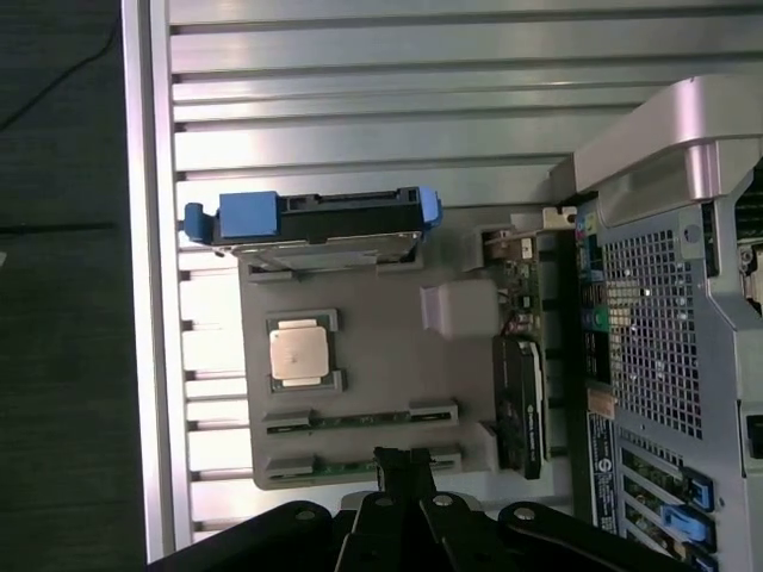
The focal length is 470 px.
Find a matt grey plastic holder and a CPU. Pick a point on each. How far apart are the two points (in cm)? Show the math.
Matt grey plastic holder: at (382, 358), depth: about 36.7 cm
CPU: at (296, 353), depth: about 35.3 cm
Offset across the image: about 6.5 cm
Depth offset = 36.7 - 35.3 = 1.4 cm
Distance = sqrt(offset across the image^2 + depth offset^2) = sqrt(6.5^2 + 1.4^2) = 6.6 cm
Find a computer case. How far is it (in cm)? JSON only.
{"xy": [656, 310], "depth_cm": 27.1}
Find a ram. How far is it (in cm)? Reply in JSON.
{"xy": [341, 465], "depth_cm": 36.2}
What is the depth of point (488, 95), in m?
0.39
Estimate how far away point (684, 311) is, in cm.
24.7
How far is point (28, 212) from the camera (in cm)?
122.0
